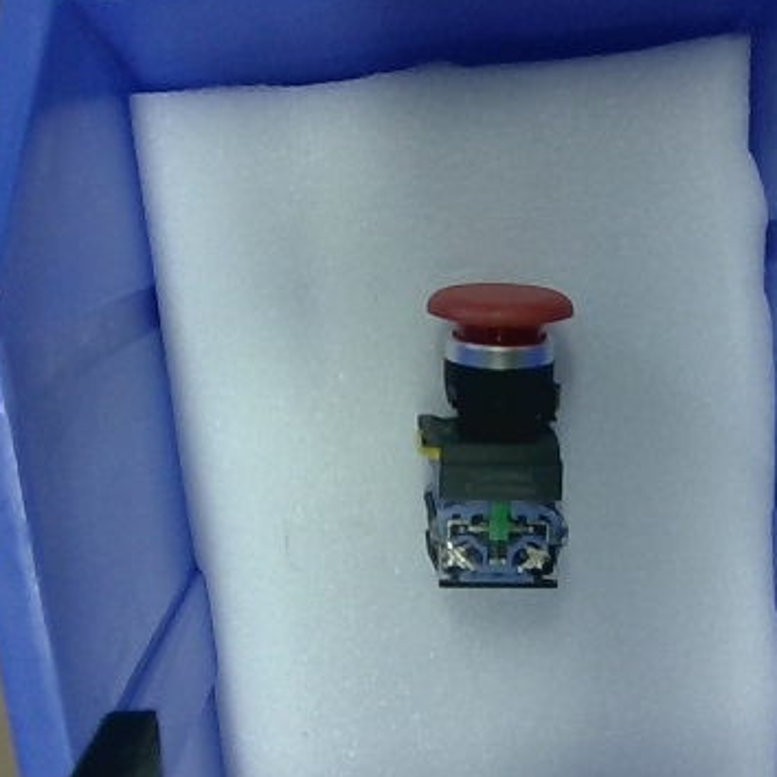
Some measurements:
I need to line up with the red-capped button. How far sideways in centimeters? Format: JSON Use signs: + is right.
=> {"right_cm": 1.0}
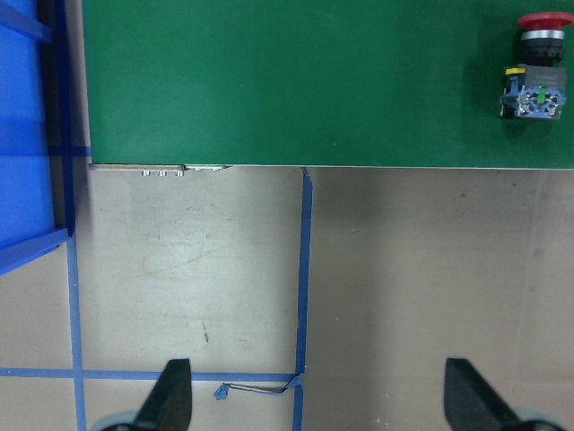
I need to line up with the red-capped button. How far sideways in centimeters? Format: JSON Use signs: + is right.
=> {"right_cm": 18.3}
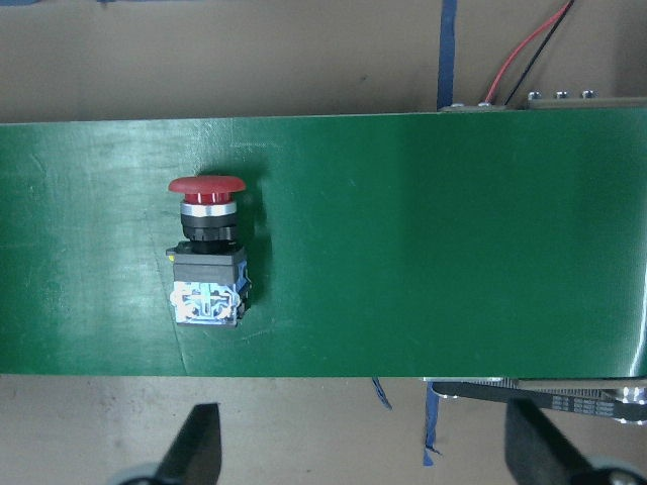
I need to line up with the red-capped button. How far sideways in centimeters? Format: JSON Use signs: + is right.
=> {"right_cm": -7.7}
